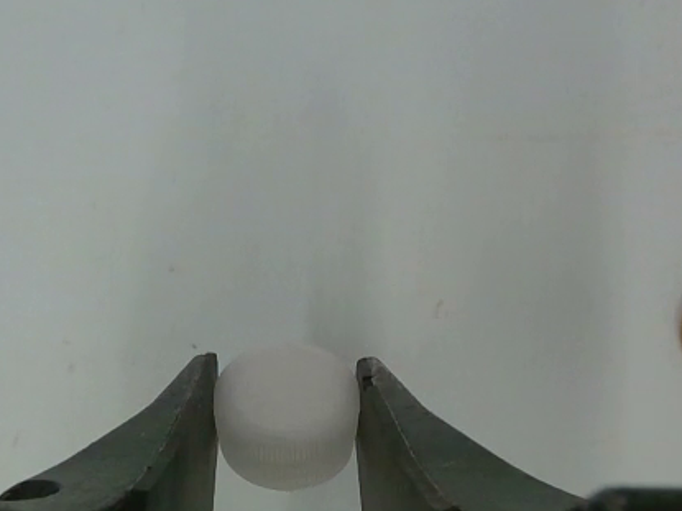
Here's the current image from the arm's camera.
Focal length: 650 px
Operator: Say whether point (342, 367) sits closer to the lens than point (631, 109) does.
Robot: Yep
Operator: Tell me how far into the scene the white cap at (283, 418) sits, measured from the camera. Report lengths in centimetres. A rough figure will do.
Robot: 13 cm
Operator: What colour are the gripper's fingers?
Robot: Dark grey, almost black
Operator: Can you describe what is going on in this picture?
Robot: Two dark gripper fingers are closed around a pale, rounded object with fine ridges near its lower edge. Behind it is a plain, light surface with a few small specks and soft shadows. Something brownish just peeks in at the right edge.
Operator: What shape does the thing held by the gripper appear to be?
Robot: It looks roundish, with a smooth, curved outline at the top and bottom.
